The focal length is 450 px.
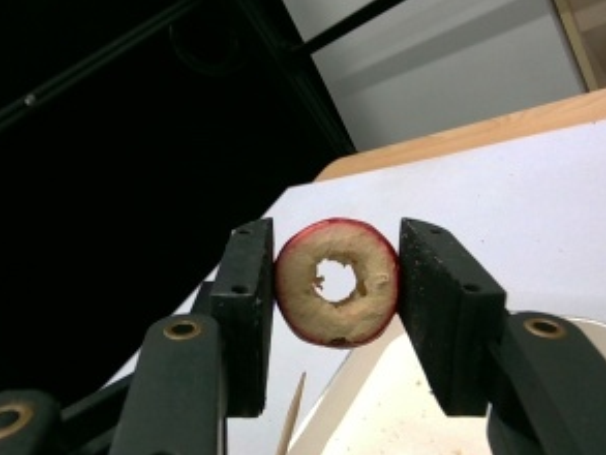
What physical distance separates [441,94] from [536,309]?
1506mm

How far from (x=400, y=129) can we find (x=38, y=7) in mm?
1260

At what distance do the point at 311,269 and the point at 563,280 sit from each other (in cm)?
22.4

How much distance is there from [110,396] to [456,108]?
171.6cm

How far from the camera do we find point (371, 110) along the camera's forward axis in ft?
5.923

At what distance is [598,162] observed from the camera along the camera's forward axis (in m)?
0.314

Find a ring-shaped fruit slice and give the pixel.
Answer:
(338, 282)

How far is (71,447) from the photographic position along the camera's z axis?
60 millimetres

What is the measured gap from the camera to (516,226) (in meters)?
0.312

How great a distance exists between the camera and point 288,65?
4.503ft

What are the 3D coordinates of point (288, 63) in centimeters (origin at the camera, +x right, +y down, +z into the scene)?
(-4.3, -50.3, 137.2)

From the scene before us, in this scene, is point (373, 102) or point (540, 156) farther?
point (373, 102)

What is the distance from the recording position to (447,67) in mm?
1542

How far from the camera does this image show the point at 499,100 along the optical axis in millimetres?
1520

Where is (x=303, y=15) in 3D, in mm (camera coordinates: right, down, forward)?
(1, -761, 1607)

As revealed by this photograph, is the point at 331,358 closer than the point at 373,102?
Yes

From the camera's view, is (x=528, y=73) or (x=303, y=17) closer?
(x=528, y=73)

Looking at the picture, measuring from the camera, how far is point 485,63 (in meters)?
1.469
